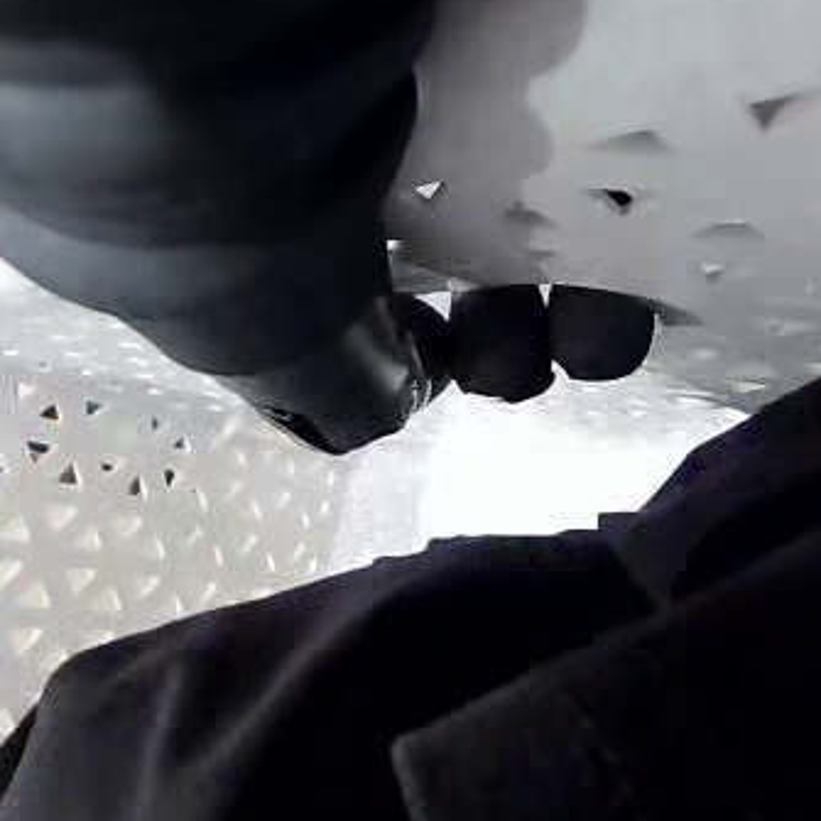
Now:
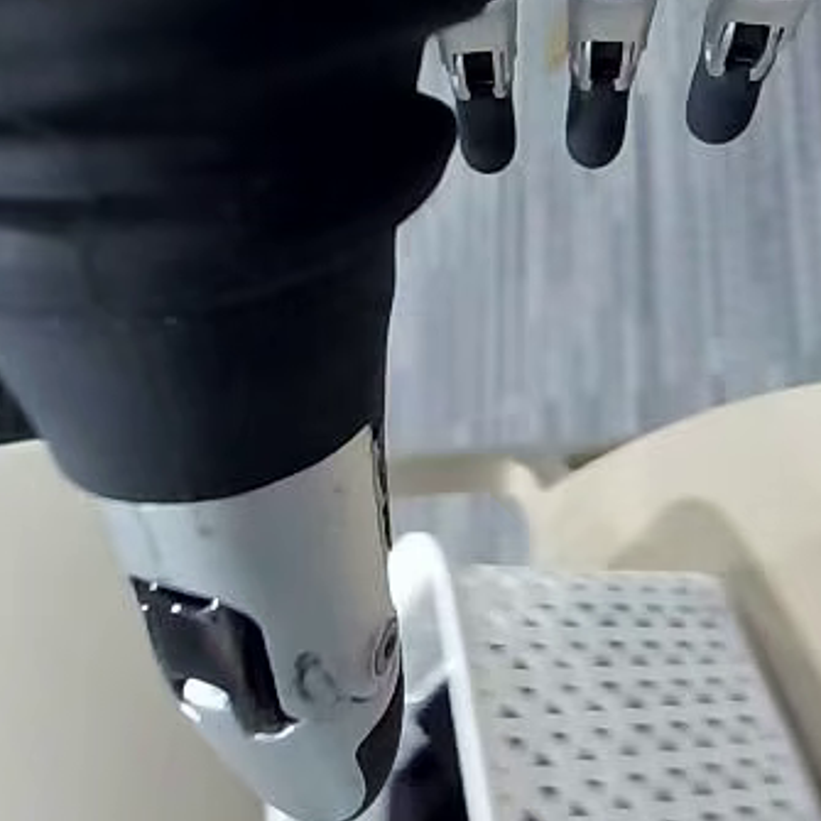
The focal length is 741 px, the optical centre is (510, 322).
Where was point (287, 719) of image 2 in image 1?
moved
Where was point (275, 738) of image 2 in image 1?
moved
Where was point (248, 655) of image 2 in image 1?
on the gripper
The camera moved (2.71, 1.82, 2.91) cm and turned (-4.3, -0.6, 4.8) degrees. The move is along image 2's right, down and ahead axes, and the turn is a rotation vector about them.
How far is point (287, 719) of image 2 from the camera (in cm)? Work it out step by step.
Same point in image 1: it moved, so can't triangulate
Depth by eye ≈ 8.1 cm
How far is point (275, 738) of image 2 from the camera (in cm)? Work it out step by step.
Same point in image 1: it moved, so can't triangulate
Depth by eye ≈ 8.1 cm
